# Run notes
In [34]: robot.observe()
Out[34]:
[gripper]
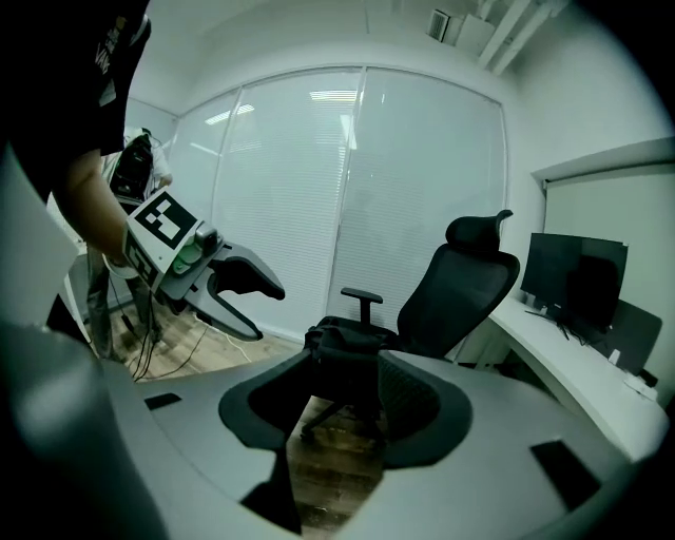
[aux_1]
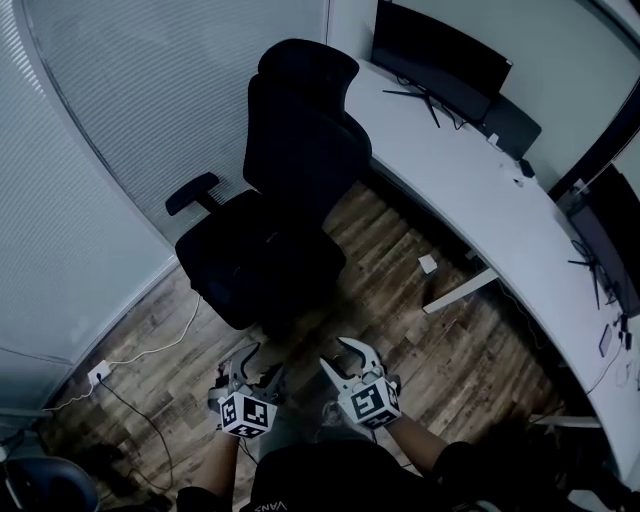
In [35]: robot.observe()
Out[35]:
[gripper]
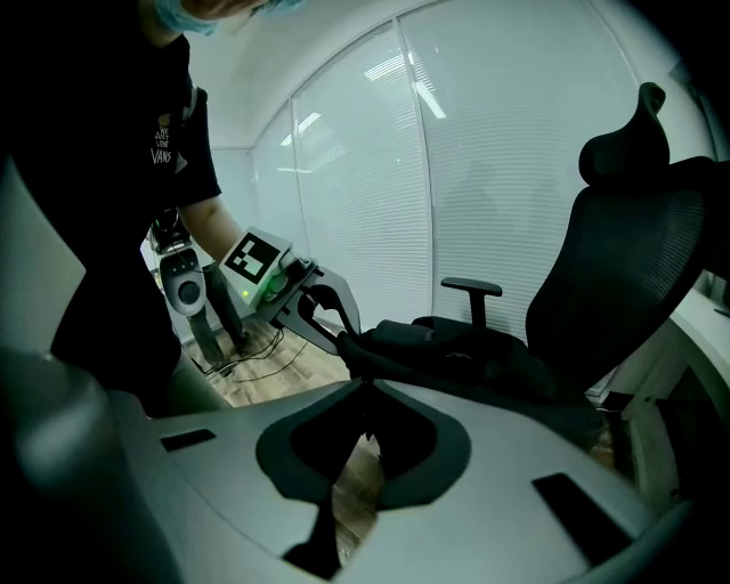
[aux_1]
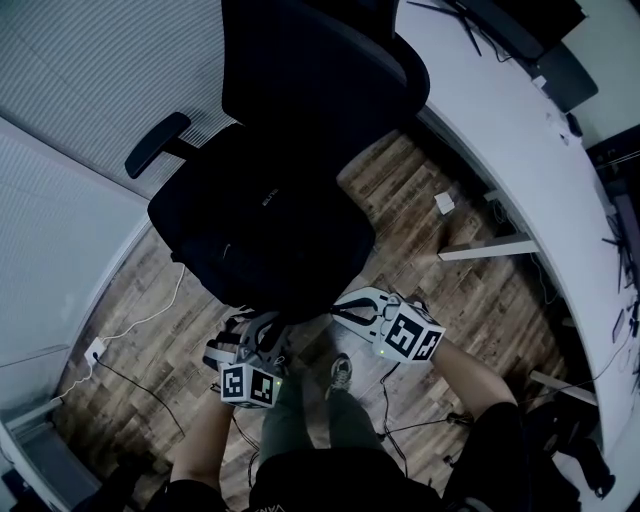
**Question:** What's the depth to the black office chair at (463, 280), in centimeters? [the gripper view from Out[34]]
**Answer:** 51.5

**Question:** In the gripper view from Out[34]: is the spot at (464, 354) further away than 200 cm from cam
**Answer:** nope

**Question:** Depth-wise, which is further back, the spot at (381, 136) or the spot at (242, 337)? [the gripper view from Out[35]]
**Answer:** spot at (242, 337)

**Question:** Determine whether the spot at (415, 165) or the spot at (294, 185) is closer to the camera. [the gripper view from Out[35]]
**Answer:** spot at (415, 165)

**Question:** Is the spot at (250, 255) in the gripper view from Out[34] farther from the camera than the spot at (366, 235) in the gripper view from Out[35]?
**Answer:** nope

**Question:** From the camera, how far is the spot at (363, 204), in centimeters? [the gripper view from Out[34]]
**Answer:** 103.2

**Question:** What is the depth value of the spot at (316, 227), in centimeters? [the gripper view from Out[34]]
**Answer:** 111.0

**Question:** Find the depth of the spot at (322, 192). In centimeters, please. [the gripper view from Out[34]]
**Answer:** 105.3

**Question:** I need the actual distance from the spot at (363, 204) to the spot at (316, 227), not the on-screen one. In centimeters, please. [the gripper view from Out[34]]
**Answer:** 36.3

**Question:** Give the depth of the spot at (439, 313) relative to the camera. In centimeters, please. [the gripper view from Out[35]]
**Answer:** 100.8

